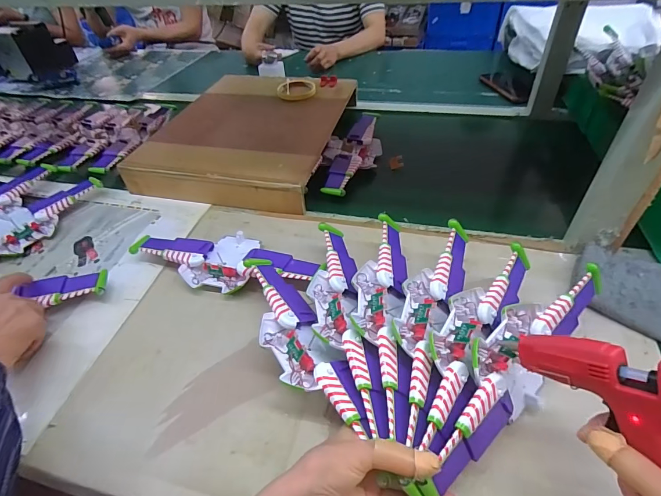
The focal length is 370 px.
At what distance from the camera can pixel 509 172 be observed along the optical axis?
935 mm

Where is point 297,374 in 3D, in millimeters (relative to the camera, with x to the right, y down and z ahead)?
(-34, 130, 377)

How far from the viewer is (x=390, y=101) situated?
3.079 feet

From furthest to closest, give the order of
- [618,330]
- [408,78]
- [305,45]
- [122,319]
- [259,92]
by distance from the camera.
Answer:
1. [305,45]
2. [408,78]
3. [259,92]
4. [122,319]
5. [618,330]

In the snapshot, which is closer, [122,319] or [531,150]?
[122,319]

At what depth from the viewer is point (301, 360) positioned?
0.39 meters

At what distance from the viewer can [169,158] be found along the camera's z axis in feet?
2.12

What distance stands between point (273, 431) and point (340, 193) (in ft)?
1.28

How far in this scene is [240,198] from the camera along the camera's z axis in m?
0.66

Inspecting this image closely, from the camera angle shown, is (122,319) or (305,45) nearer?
(122,319)

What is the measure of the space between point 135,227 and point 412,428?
55.4 cm

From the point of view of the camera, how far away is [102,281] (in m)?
0.53

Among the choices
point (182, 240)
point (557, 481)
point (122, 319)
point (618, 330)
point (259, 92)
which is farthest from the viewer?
point (259, 92)

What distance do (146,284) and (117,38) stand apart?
133.5cm

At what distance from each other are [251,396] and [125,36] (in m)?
1.55

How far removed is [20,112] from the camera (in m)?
1.02

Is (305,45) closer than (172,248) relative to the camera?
No

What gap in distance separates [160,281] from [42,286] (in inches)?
6.59

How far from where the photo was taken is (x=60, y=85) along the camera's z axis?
1220 millimetres

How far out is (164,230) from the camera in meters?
0.63

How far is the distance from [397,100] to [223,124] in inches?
17.58

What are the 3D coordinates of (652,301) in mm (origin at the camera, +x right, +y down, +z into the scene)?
(392, 65, 448)

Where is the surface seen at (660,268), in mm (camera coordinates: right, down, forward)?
(426, 26, 476)
